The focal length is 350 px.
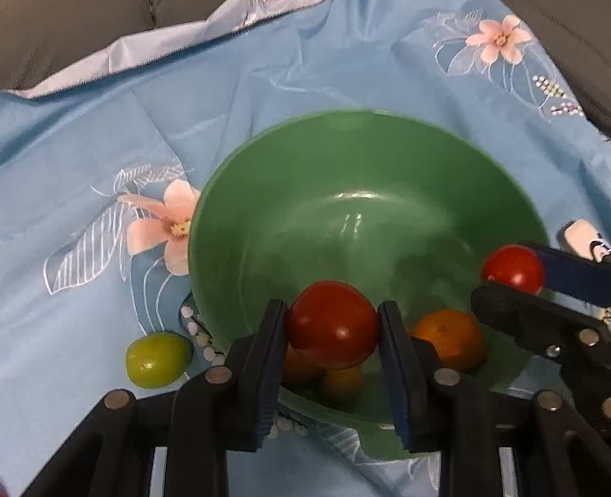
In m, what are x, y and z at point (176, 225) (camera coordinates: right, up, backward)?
(-0.098, 0.016, -0.248)

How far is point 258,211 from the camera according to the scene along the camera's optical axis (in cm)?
23.1

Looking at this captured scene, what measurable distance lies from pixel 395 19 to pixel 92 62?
1.600 feet

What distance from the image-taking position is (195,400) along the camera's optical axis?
7.2 cm

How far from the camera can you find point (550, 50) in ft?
1.350

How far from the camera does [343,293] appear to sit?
112 mm

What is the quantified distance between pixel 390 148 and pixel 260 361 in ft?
0.664

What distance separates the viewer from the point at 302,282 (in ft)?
0.764

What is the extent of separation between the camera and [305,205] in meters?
0.256

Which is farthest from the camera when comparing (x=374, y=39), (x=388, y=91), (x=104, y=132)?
(x=374, y=39)

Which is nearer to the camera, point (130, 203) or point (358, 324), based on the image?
point (358, 324)

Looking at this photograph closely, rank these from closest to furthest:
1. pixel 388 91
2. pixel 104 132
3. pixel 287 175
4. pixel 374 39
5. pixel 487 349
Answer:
1. pixel 487 349
2. pixel 287 175
3. pixel 104 132
4. pixel 388 91
5. pixel 374 39

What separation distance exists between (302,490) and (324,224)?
181 mm

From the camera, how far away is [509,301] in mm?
102

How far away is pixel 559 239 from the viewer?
263mm

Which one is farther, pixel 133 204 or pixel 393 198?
pixel 393 198

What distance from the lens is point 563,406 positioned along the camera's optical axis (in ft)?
0.190

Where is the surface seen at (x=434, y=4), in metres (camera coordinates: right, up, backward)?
(0.224, 0.435, -0.472)

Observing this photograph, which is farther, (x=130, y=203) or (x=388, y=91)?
(x=388, y=91)

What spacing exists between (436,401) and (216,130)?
322 millimetres

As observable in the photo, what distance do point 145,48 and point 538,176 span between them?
53.4 centimetres

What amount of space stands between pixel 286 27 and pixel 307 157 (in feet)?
0.969

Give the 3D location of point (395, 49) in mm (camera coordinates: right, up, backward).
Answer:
(140, 322, -477)
